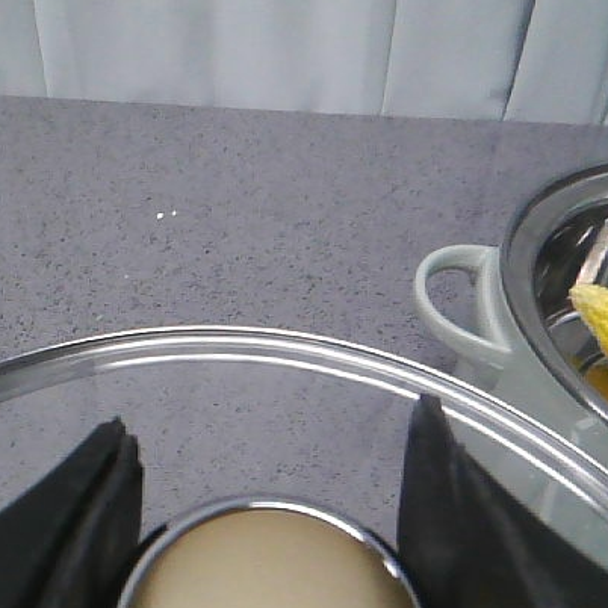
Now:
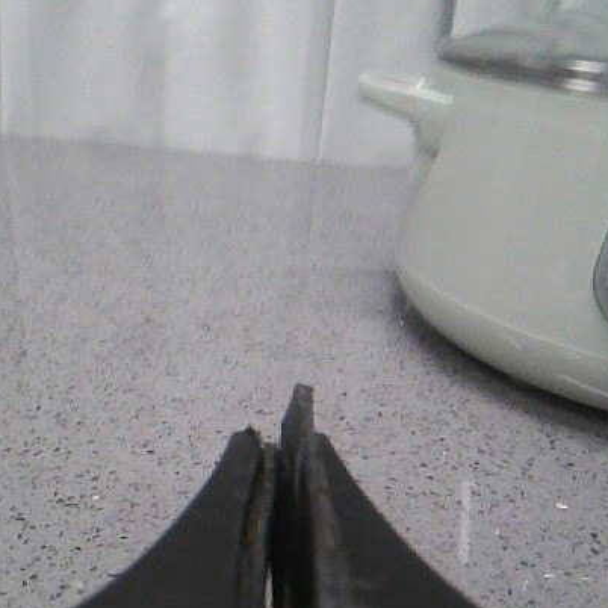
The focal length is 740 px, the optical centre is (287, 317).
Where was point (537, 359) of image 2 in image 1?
out of view
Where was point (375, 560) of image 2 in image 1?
on the gripper
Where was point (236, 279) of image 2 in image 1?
[293, 396]
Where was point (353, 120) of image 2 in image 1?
[421, 70]
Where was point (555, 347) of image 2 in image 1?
out of view
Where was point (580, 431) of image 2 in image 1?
out of view
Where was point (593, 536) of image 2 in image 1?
out of view
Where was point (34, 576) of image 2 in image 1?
out of view
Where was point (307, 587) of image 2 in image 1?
on the gripper
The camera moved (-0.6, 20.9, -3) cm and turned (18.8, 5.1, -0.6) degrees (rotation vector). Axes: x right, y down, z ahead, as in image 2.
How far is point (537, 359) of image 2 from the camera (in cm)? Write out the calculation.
Same point in image 1: out of view, so can't triangulate
Estimated depth ≈ 29.7 cm
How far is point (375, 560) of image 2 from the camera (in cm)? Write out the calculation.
Same point in image 1: it moves with the camera, so can't triangulate
Estimated depth ≈ 7.6 cm
